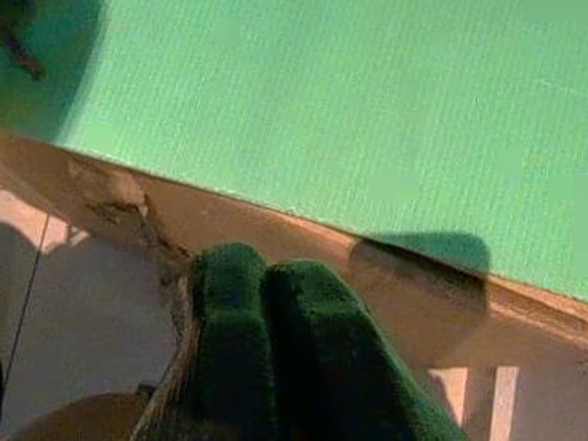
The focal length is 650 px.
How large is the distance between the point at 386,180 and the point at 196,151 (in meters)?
0.069

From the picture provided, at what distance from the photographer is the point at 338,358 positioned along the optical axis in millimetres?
68

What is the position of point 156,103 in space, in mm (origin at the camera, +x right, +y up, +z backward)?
(-52, 44, -239)

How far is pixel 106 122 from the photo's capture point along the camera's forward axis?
0.786 feet

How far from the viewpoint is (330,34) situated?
0.795 feet

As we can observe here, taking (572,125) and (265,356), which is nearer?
(265,356)

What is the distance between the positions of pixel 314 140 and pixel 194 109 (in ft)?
0.151

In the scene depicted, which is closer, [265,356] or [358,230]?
[265,356]

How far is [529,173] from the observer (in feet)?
0.749

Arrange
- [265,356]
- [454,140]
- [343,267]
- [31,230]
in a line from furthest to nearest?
[31,230]
[343,267]
[454,140]
[265,356]

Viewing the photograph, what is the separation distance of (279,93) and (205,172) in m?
0.039

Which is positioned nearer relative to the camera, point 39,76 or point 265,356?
point 265,356

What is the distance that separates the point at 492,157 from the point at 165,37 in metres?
0.126

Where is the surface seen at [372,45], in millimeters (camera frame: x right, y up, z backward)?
(28, 63, -241)

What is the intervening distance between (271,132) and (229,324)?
16.9cm

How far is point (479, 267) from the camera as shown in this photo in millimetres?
226

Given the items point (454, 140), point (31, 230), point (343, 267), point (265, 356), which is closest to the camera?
point (265, 356)

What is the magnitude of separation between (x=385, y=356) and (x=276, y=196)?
16.6cm

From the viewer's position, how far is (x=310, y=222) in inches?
9.65

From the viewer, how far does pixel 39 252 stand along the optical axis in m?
0.713

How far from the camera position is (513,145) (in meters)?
0.231

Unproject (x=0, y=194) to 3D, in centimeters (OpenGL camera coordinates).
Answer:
(-34.7, 3.0, -73.0)

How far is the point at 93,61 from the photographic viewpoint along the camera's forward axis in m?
0.244
